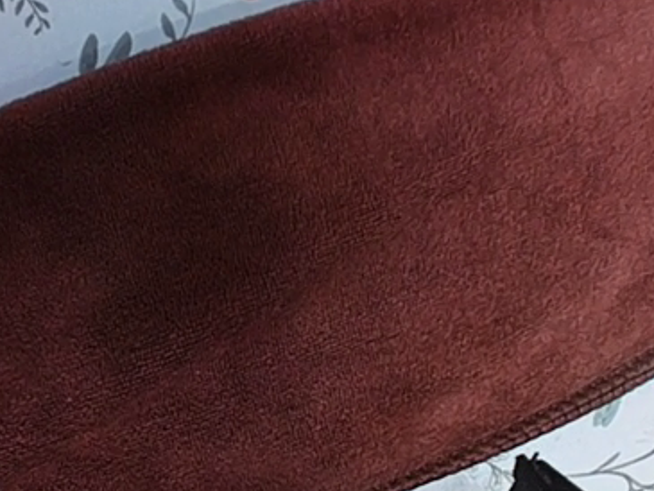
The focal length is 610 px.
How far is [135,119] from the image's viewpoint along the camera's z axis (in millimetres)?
148

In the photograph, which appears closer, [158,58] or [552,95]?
[158,58]

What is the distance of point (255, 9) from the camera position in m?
0.157

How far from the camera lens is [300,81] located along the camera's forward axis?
156 millimetres

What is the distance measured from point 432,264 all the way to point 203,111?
0.244ft

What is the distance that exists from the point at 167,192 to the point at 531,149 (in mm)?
103

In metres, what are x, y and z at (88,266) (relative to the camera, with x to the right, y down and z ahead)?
(-0.062, 0.006, 0.151)

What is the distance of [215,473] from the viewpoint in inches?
6.38

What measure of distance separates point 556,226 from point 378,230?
0.180 ft

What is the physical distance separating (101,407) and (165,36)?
0.339 ft

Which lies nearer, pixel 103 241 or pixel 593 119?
pixel 103 241

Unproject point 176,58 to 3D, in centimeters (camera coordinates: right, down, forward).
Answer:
(-3.8, -4.8, 14.7)

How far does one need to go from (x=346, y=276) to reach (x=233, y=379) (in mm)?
41

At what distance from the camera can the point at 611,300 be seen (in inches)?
7.06

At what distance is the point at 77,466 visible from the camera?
0.513ft

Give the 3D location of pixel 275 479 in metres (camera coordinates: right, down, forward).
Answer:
(-0.013, 0.066, 0.165)

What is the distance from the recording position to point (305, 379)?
164 millimetres

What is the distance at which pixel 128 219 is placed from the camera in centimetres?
15.2

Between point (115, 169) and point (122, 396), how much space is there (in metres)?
0.062

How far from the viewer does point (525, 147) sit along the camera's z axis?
0.169 meters
